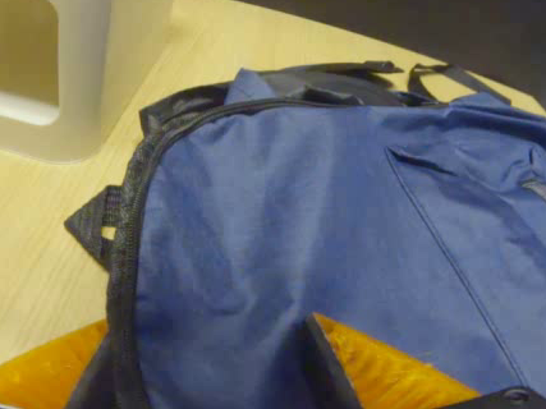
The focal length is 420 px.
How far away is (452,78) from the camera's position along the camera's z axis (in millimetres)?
593

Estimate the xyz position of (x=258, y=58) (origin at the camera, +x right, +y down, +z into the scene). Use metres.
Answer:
(-0.013, -0.196, 0.471)

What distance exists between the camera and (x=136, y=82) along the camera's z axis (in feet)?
1.119

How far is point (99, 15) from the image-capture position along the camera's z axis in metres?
0.195

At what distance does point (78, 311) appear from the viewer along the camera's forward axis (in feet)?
0.671

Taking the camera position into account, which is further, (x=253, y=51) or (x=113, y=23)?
(x=253, y=51)

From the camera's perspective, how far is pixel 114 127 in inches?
12.19

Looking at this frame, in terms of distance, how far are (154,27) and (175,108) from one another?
0.394 ft

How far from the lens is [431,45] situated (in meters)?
0.618

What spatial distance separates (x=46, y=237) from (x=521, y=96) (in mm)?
753

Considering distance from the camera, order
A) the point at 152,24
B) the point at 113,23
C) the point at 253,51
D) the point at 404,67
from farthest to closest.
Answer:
the point at 404,67 → the point at 253,51 → the point at 152,24 → the point at 113,23

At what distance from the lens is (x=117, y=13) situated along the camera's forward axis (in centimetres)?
21.5

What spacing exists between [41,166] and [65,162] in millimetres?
18

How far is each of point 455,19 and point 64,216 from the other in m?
0.633

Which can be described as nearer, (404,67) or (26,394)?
(26,394)

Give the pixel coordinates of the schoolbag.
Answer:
[377,251]

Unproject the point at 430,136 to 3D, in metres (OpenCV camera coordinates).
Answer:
(0.122, -0.057, 0.304)

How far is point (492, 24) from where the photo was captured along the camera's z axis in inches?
21.95
